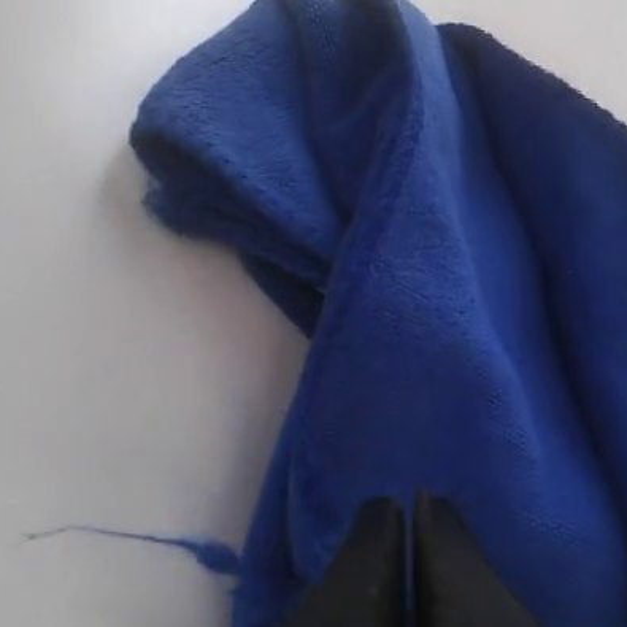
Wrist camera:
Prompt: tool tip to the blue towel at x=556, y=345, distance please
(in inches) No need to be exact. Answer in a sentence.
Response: Measured from the fingertips, the blue towel at x=556, y=345 is 4 inches away.

